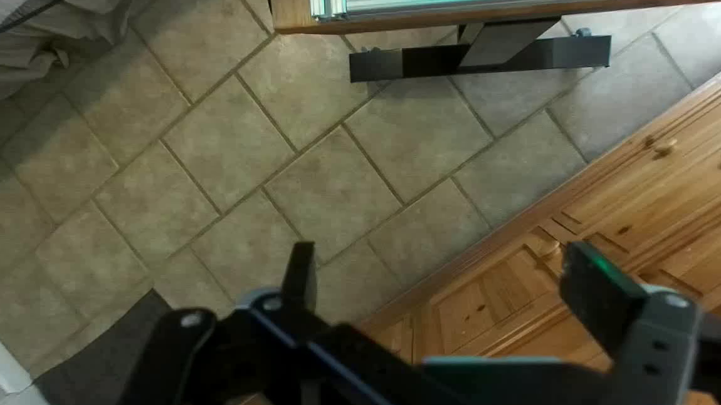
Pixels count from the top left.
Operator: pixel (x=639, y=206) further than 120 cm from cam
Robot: No.
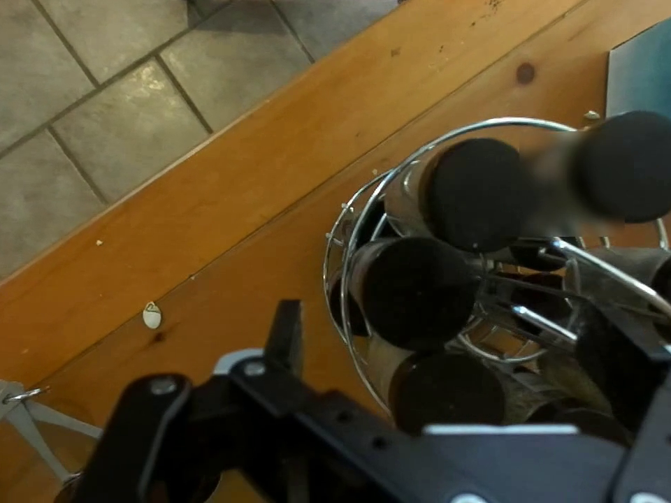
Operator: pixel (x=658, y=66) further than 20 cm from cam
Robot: Yes.
